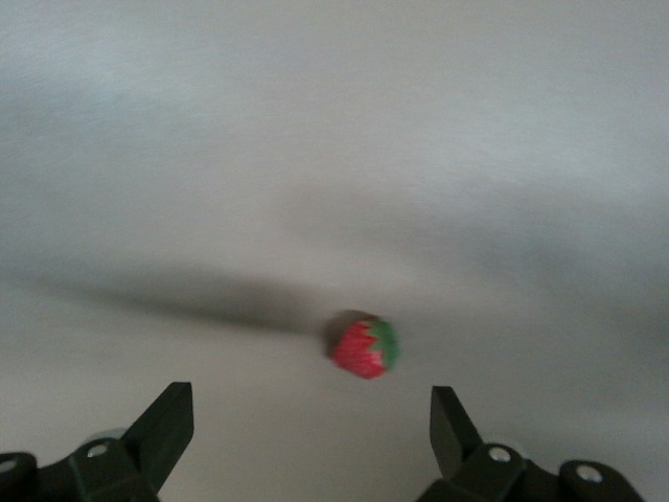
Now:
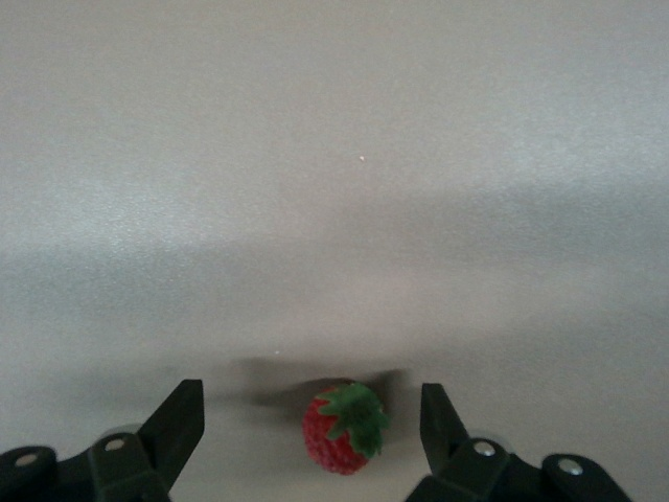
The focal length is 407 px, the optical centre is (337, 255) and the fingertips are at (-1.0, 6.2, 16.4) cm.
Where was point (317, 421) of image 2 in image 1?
[359, 338]
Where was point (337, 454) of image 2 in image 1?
[369, 362]
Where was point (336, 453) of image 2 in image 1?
[369, 361]
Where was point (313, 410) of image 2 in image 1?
[357, 330]
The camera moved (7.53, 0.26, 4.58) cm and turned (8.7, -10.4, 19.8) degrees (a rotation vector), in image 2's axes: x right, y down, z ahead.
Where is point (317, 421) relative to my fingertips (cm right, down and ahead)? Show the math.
In image 1: (359, 338)
Lens distortion: small
Without the rotation = (359, 338) rotated by (-8.7, 10.4, -19.8) degrees = (476, 381)
Disparity in x = 476 - 317 = 159 px
Pixels from centre = 476 - 337 = 139 px
Depth = (focal length * move right - pixels from centre * move ahead) / disparity = (407 * 7.53 - 139 * 4.58) / 159 = (3064.71 - 636.62) / 159 = 2428.09 / 159 = 15.3 cm
Right of the camera = (x - centre x) * depth / focal length = (317 - 337) * 15.3 / 407 = -0.8 cm
Down from the camera = (y - centre y) * depth / focal length = (421 - 255) * 15.3 / 407 = 6.2 cm
From the fingertips = (right, down, depth) - fingertips = (-0.8, 6.2, 15.3) - (-1.0, 6.2, 16.4) = (0.2, 0.0, -1.1) cm
Is that point where the fingertips would close? yes
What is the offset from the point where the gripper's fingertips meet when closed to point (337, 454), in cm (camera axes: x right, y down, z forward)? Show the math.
In image 1: (369, 362)
Lens distortion: small
Without the rotation = (369, 362) rotated by (-8.7, 10.4, -19.8) degrees = (497, 404)
Disparity in x = 497 - 337 = 160 px
Pixels from centre = 497 - 337 = 160 px
Depth = (focal length * move right - pixels from centre * move ahead) / disparity = (407 * 7.53 - 160 * 4.58) / 160 = (3064.71 - 732.8) / 160 = 2331.91 / 160 = 14.6 cm
Right of the camera = (x - centre x) * depth / focal length = (337 - 337) * 14.6 / 407 = 0.0 cm
Down from the camera = (y - centre y) * depth / focal length = (454 - 255) * 14.6 / 407 = 7.1 cm
From the fingertips = (right, down, depth) - fingertips = (0.0, 7.1, 14.6) - (-1.0, 6.2, 16.4) = (1.0, 0.9, -1.8) cm
Is that point where the fingertips would close? yes
